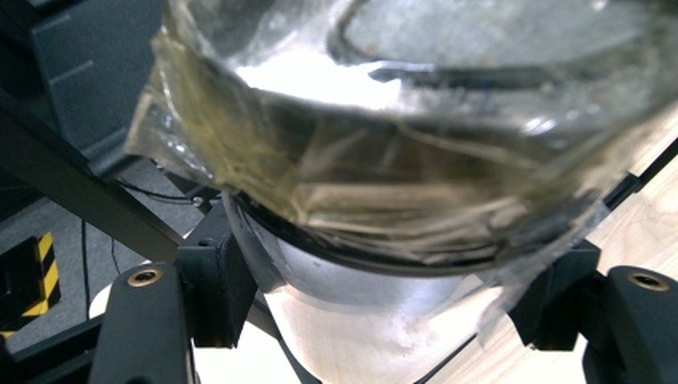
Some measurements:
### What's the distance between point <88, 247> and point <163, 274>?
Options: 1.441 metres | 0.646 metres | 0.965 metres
1.441 metres

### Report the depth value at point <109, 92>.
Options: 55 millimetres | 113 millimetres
113 millimetres

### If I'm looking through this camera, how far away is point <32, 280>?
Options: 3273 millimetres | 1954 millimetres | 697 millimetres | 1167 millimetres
1167 millimetres

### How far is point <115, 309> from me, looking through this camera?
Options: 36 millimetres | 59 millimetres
59 millimetres

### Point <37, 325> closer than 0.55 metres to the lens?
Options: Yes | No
No

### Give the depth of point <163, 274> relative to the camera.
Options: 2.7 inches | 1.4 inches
2.7 inches

